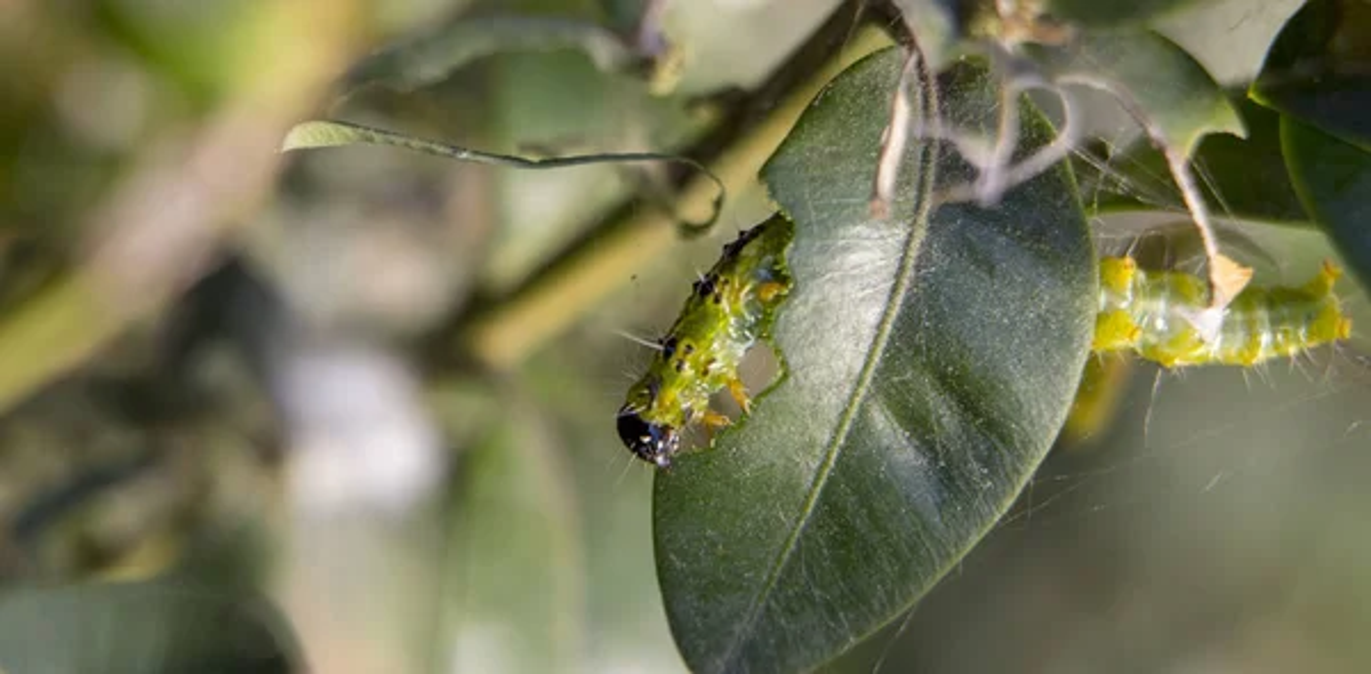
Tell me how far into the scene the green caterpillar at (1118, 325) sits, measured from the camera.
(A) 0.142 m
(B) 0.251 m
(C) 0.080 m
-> (C) 0.080 m
